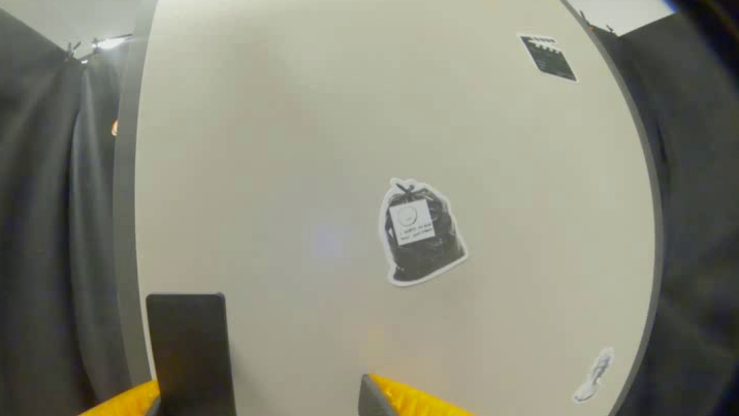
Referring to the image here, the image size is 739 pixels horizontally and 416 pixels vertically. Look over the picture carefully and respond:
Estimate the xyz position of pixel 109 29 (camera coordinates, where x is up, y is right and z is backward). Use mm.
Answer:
(687, -718, -673)

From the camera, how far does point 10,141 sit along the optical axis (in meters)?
0.360

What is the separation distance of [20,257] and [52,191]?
0.170 metres

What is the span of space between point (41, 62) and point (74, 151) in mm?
301

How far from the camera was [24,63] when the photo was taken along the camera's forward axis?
1.207 ft

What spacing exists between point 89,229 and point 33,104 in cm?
37.4

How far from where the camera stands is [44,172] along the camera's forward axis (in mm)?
434

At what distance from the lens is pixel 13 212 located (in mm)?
350

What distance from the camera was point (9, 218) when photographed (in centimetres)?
33.7

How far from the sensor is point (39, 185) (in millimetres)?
417

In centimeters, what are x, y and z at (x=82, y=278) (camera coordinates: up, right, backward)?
(-13.3, -50.1, -42.8)

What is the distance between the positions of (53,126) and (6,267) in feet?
1.236

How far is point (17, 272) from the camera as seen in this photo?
330 millimetres

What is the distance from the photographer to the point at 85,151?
0.511 meters

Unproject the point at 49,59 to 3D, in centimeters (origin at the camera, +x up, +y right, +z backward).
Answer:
(46.0, -69.6, -45.1)

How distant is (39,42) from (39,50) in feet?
0.081

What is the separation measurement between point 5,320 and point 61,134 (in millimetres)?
473

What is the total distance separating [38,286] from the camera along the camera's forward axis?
0.360 m
